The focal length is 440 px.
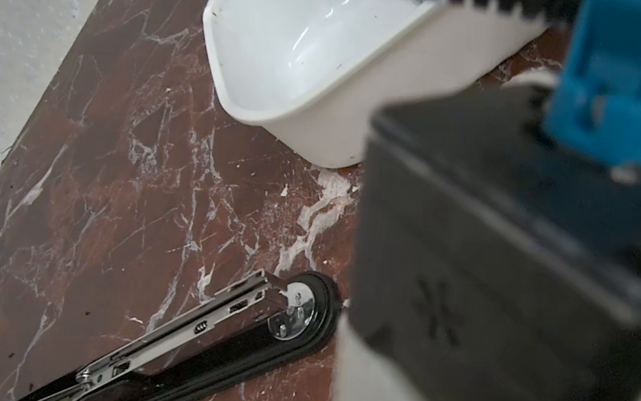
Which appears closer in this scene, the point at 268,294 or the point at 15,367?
the point at 268,294

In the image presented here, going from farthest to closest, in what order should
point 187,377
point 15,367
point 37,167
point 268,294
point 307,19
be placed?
1. point 37,167
2. point 15,367
3. point 307,19
4. point 187,377
5. point 268,294

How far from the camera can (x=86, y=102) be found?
1.736 ft

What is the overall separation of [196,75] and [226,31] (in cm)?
13.6

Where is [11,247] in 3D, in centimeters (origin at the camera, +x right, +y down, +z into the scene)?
(-26.7, 4.3, 46.7)

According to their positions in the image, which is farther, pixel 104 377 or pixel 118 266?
pixel 118 266

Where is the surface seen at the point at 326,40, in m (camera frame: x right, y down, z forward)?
(0.009, -0.108, 0.337)

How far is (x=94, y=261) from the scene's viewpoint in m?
0.380

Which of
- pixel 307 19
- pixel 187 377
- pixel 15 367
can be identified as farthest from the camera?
pixel 15 367

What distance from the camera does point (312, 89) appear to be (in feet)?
0.697

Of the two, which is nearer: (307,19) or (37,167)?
(307,19)

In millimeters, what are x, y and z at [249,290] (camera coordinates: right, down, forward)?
(-32, 43, 229)

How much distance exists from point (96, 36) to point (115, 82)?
4.89 inches

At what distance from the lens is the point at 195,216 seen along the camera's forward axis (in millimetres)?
335

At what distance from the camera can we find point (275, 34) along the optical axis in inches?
13.13

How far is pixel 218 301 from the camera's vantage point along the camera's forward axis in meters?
0.235

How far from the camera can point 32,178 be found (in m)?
0.512

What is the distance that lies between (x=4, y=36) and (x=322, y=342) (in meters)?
0.592

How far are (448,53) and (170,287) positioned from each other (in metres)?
0.223

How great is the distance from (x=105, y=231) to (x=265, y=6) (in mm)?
206

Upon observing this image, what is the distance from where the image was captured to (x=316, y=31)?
342 millimetres

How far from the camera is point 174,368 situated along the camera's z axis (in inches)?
10.26

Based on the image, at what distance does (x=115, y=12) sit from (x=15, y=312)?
1.166ft
